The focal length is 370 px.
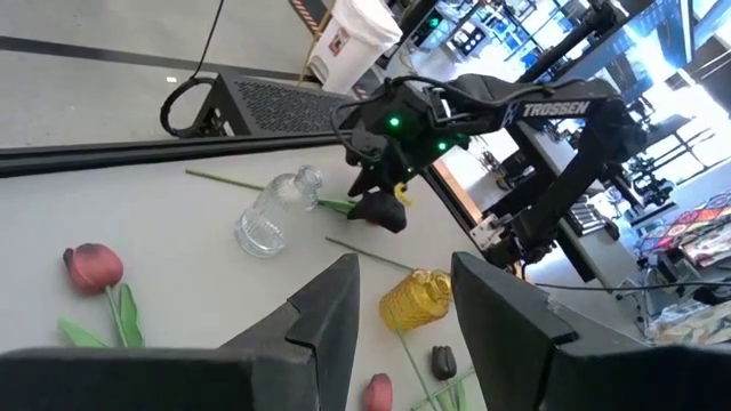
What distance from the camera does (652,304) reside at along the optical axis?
13.929 feet

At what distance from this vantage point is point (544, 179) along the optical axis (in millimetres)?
1210

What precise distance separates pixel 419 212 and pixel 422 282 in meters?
0.27

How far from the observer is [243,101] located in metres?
1.04

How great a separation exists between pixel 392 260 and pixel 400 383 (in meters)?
0.19

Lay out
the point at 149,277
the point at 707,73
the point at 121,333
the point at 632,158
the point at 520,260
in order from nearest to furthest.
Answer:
1. the point at 121,333
2. the point at 149,277
3. the point at 632,158
4. the point at 520,260
5. the point at 707,73

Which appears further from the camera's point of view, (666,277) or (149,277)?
(666,277)

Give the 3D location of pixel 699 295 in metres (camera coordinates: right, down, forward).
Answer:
(3.555, 0.922, 3.926)

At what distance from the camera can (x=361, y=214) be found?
574 mm

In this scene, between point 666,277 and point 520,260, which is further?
point 666,277

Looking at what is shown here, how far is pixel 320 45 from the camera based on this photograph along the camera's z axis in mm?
2482

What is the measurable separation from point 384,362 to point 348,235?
0.19 meters

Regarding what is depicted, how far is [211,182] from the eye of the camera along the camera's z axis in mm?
463

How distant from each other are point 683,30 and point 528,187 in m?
0.69

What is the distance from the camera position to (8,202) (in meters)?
0.31

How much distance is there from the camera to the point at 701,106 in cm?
395.8

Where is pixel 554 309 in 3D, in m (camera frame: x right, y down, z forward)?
(0.035, 0.019, 0.069)
